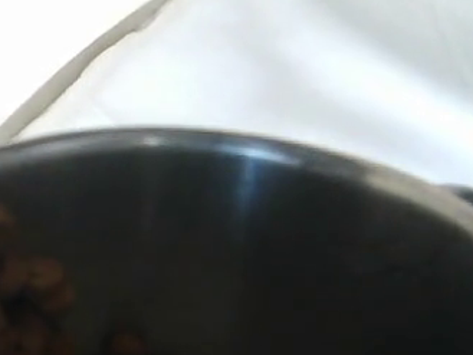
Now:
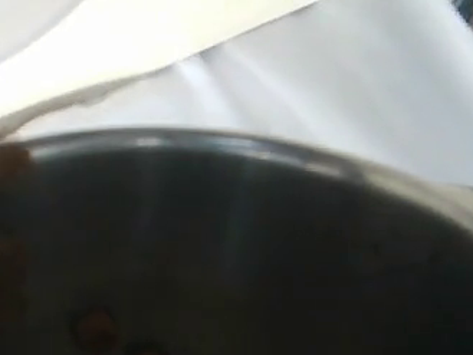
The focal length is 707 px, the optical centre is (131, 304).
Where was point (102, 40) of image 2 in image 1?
out of view
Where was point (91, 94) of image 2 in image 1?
[139, 18]
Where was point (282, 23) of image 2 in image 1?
out of view
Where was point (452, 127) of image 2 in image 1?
out of view
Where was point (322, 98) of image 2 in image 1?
out of view
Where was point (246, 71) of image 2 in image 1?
out of view
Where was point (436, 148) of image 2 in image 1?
out of view
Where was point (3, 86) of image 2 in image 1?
[51, 37]
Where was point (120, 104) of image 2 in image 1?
[171, 18]
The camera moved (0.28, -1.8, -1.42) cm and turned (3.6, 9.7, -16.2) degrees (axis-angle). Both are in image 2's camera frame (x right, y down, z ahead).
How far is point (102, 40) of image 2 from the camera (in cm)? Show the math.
Match in image 1: out of view, so can't triangulate
Depth ≈ 49.0 cm
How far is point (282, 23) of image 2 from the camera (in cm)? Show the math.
Match in image 1: out of view, so can't triangulate
Depth ≈ 64.9 cm
